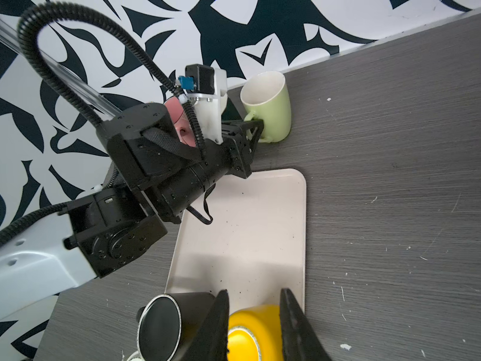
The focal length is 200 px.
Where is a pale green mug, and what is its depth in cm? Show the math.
Pixel: (264, 104)
Opposite edges: (246, 110), (289, 103)
Size in pixels = √((289 - 246)² + (110 - 103)²) = 44 px
Real size ≈ 7.6 cm
Distance from the camera = focal length · real size / size in pixels = 200 · 7.6 / 44 = 34.5 cm
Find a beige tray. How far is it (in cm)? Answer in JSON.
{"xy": [244, 254], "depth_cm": 36.3}
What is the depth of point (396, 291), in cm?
25.7
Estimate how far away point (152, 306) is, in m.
0.293
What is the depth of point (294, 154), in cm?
39.7
